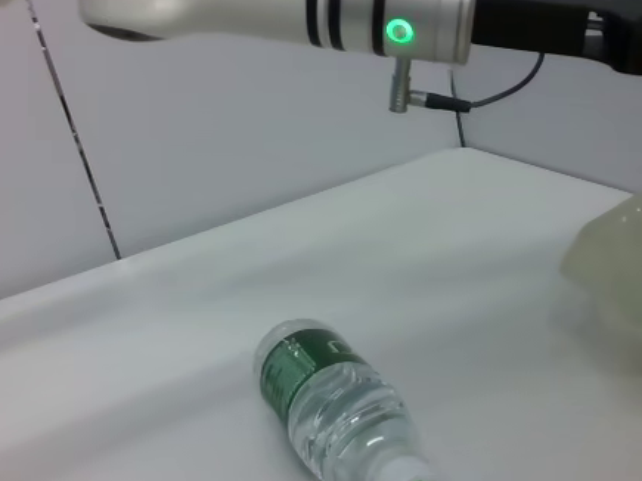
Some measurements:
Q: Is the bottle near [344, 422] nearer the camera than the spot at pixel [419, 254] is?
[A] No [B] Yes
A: B
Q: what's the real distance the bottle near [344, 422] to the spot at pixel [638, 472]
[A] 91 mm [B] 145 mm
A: B
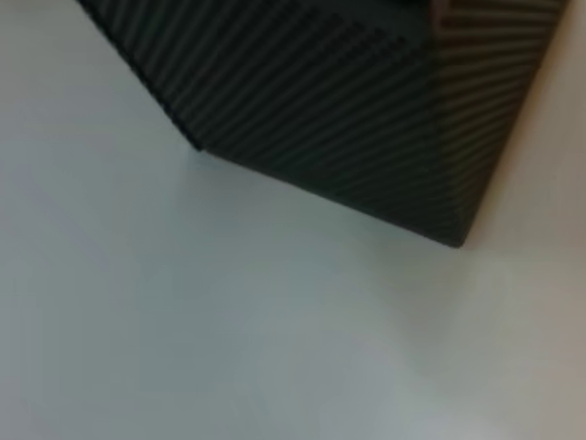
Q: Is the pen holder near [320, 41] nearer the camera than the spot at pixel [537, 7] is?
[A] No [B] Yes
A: B
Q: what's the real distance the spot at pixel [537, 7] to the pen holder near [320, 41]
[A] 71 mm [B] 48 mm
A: A
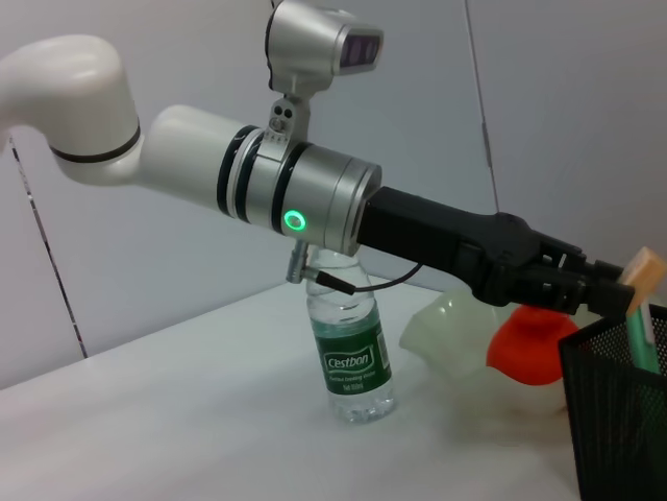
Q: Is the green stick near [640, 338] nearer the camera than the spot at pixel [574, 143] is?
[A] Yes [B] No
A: A
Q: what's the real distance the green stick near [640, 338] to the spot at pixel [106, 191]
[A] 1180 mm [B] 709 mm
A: B
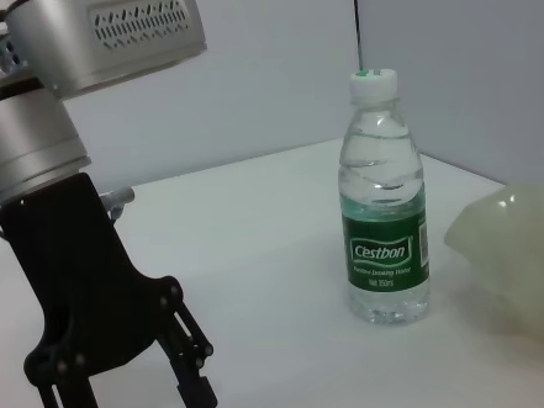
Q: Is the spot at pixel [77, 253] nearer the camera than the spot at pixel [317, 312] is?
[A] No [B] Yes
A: B
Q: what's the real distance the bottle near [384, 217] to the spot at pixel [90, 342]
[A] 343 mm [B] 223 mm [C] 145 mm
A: B
